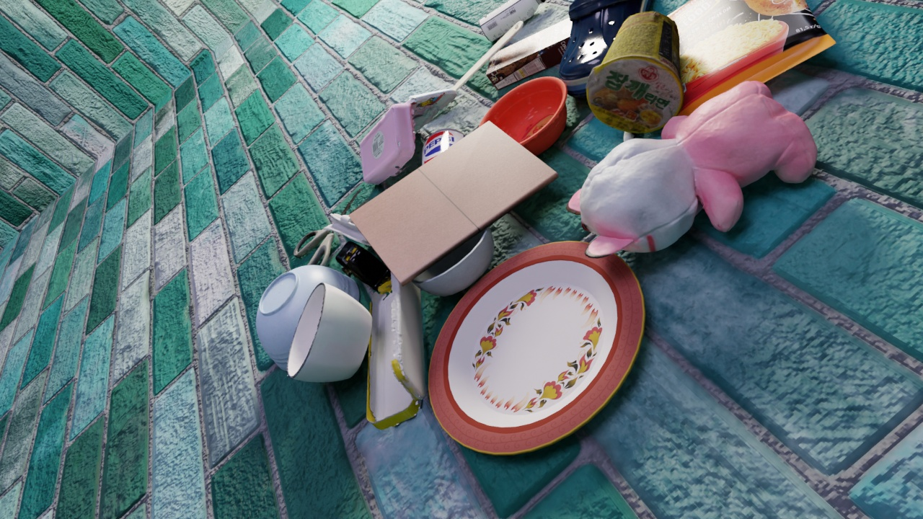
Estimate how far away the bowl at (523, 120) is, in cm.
84.0
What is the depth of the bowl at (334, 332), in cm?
76.4
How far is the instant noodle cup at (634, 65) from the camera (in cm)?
71.4
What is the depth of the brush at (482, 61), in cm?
101.1
